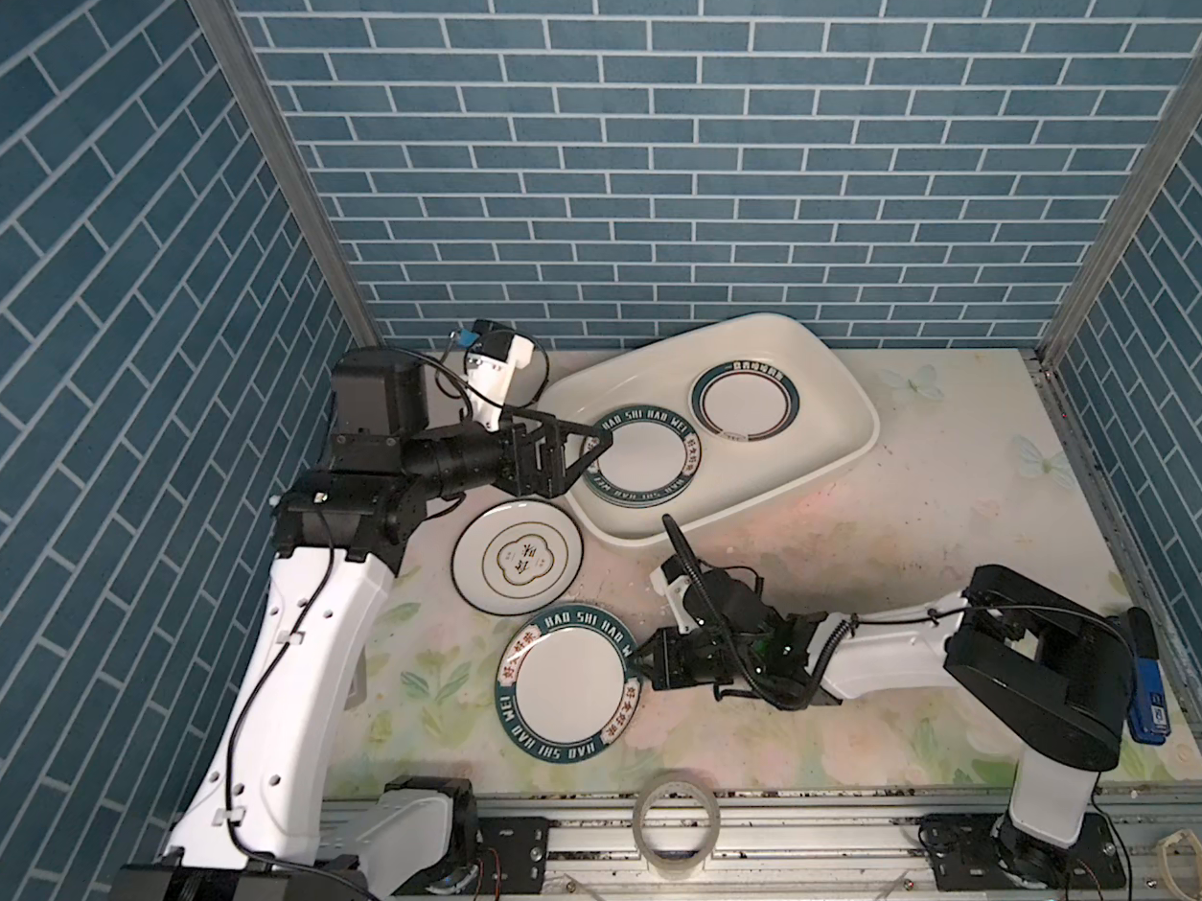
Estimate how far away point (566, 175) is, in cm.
100.8
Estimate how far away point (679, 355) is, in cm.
112.8
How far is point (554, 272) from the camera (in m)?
1.14
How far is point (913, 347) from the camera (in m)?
1.27
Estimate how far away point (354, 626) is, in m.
0.46
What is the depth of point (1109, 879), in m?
0.74
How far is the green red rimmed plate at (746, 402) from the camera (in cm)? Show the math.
Edges: (690, 402), (801, 402)
Physical size: about 18.1 cm
Size in the image = 801 - 690 = 111 px
Focal length: about 710 px
Depth = focal length * physical size / size in the image = 710 * 18.1 / 111 = 115.8 cm
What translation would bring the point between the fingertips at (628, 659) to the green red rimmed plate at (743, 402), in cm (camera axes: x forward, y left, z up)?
31.0, -16.3, 31.8
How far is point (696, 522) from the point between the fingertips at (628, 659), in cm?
18.8
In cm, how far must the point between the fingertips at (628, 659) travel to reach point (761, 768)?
19.6
